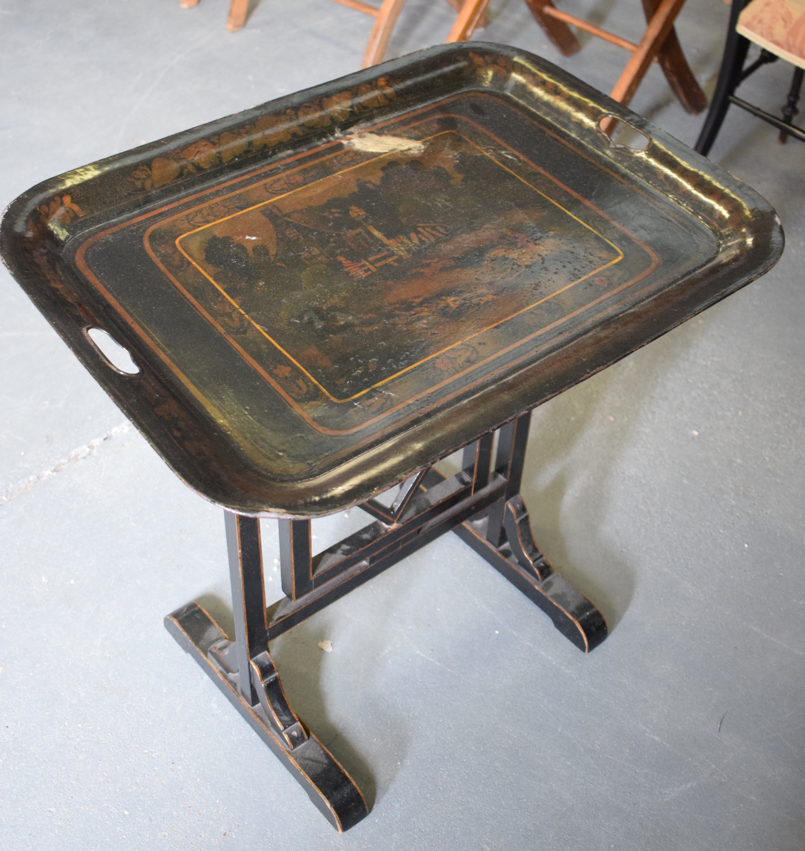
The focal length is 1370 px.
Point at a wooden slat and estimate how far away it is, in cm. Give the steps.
Pixel: (589, 28)
Edge pixels: (542, 7), (636, 48)
Apparent span = √((636 - 542)² + (48 - 7)²) = 103 px
Physical span ≈ 21.1 cm
Depth = focal length × physical span / apparent span = 1370 × 21.1 / 103 = 280.7 cm
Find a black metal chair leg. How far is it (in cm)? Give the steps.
Pixel: (791, 102)
Edge pixels: (781, 144), (800, 68)
Apparent span = √((800 - 781)² + (144 - 68)²) = 78 px
Physical span ≈ 15.5 cm
Depth = focal length × physical span / apparent span = 1370 × 15.5 / 78 = 272.2 cm
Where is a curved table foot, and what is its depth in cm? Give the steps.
Pixel: (270, 717)
Edge pixels: (178, 609), (359, 820)
Apparent span = √((359 - 178)² + (820 - 609)²) = 278 px
Physical span ≈ 36.6 cm
Depth = focal length × physical span / apparent span = 1370 × 36.6 / 278 = 180.4 cm
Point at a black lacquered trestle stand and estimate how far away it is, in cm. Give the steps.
Pixel: (352, 566)
Edge pixels: (223, 688), (519, 498)
Apparent span = √((519 - 223)² + (688 - 498)²) = 352 px
Physical span ≈ 46.9 cm
Depth = focal length × physical span / apparent span = 1370 × 46.9 / 352 = 182.5 cm
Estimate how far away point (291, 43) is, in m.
3.108
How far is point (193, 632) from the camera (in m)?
1.924
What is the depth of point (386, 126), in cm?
180.5
